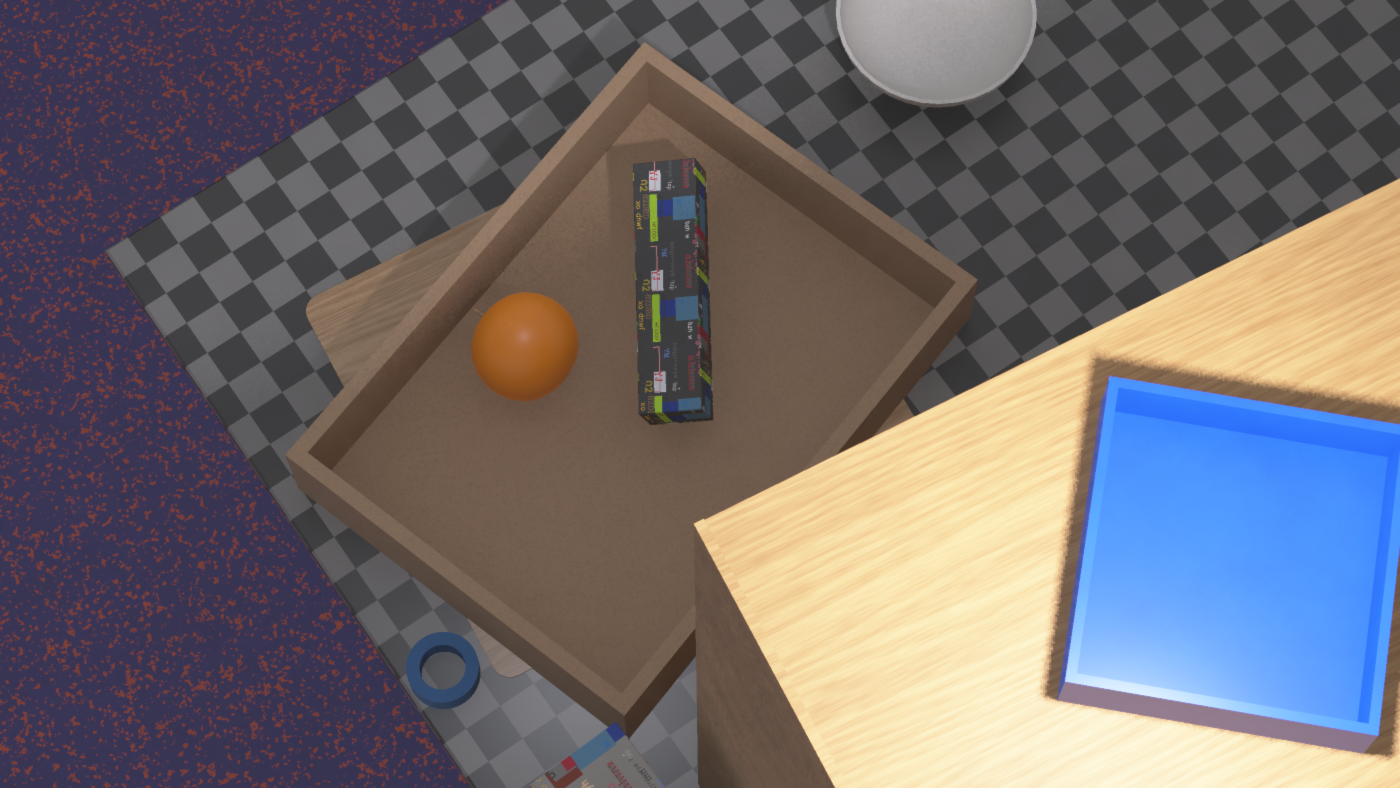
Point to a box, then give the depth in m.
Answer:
(672, 292), 2.299 m

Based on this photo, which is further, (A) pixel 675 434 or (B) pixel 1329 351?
(A) pixel 675 434

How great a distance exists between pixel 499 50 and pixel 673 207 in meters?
0.22

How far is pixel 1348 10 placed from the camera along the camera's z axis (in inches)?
96.06

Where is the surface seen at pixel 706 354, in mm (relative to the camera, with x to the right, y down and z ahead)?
(5, -28, 2304)

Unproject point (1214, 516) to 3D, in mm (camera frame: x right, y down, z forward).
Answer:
(265, 63, 1669)

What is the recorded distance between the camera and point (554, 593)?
2287mm

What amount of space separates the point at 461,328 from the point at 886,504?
2.420 ft

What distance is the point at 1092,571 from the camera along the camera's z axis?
1659 millimetres

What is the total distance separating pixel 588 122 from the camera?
7.641 feet

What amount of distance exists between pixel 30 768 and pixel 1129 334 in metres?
1.60

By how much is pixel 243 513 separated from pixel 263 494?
0.086ft

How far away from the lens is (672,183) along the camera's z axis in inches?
91.22

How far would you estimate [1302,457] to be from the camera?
1.68 metres

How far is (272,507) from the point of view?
309.3 cm

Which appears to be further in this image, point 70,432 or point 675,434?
point 70,432

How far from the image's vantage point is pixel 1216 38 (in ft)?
7.98

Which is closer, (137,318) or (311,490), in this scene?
(311,490)
